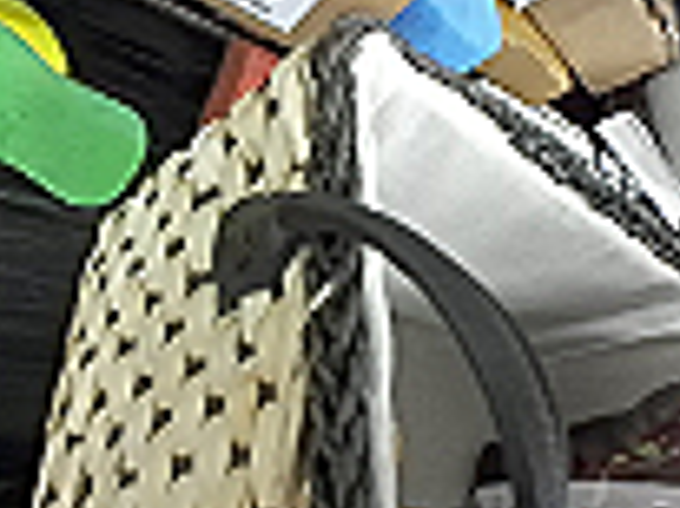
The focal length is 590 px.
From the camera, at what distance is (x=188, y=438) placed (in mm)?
154

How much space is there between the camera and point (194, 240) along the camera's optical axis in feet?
0.597

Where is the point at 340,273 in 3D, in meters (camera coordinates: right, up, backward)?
(0.000, -0.005, -0.141)

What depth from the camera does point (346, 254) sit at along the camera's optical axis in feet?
0.464

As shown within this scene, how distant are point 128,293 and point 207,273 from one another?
1.66 inches

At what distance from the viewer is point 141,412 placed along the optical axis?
169 mm

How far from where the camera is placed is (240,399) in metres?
0.145

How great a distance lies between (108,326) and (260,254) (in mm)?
81

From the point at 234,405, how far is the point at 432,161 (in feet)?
0.364

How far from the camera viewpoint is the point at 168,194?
0.208 metres

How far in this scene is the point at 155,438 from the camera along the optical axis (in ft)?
0.533

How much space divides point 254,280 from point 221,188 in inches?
1.87

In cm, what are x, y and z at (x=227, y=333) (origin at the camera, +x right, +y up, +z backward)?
(-2.9, -2.1, -15.5)

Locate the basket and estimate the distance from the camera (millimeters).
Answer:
[221,385], 152 millimeters

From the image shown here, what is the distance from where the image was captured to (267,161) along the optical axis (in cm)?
17.1
